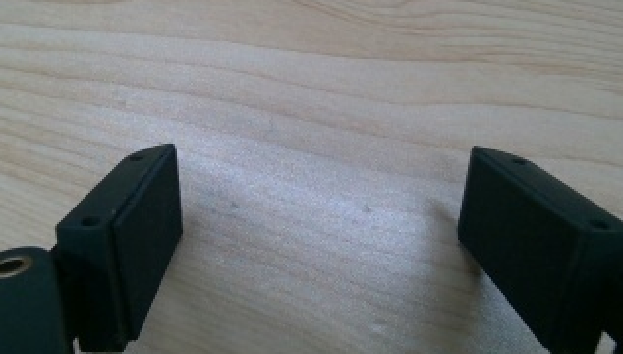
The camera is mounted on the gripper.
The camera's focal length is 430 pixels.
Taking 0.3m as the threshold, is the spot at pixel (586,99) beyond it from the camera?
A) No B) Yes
A)
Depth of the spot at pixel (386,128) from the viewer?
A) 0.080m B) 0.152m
B)
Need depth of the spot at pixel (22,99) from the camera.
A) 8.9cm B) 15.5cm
B)
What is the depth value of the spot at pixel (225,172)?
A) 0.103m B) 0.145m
B)
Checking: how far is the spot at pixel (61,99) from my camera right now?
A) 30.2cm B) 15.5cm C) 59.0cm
B)
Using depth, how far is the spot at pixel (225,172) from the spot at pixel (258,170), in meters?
0.011m.
